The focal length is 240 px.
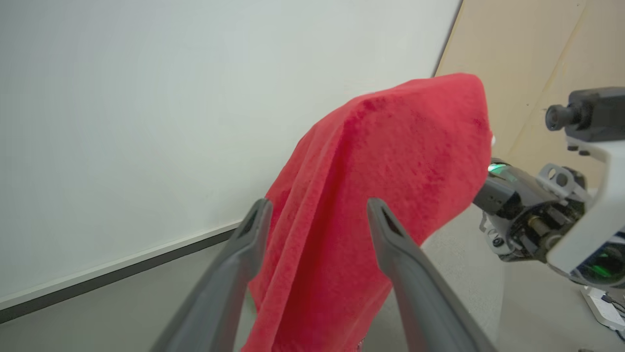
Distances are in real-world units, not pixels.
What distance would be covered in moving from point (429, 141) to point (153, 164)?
64.2 centimetres

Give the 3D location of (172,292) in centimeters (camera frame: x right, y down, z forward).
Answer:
(-41.0, 30.7, 67.8)

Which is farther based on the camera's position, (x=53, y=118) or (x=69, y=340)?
(x=69, y=340)

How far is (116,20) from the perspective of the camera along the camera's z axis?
1.381 ft

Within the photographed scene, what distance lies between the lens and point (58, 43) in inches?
14.83

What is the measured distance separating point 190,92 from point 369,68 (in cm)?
80.1

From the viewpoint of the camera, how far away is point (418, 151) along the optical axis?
13.6cm

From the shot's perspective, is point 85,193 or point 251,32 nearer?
point 85,193

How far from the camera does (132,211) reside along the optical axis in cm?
58.9

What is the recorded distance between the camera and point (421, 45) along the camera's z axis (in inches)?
43.14

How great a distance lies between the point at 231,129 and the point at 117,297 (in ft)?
1.85

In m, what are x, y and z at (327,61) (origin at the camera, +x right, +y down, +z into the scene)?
(0.052, -0.456, 0.866)

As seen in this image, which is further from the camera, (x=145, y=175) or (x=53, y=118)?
(x=145, y=175)

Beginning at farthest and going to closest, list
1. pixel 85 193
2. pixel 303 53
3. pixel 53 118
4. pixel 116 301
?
pixel 303 53, pixel 116 301, pixel 85 193, pixel 53 118

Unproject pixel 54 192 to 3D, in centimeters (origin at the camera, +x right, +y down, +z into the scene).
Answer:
(-52.5, 1.3, 45.6)

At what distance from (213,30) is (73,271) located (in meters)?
0.67

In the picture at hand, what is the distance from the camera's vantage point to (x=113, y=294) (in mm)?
628

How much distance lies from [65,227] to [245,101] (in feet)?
1.71

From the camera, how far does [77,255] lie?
0.53m

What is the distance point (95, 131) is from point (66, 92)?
0.276ft

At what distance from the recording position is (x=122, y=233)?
0.59 meters

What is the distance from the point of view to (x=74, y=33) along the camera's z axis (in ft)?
1.27

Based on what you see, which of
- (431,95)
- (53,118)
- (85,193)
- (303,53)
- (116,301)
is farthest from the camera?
(303,53)
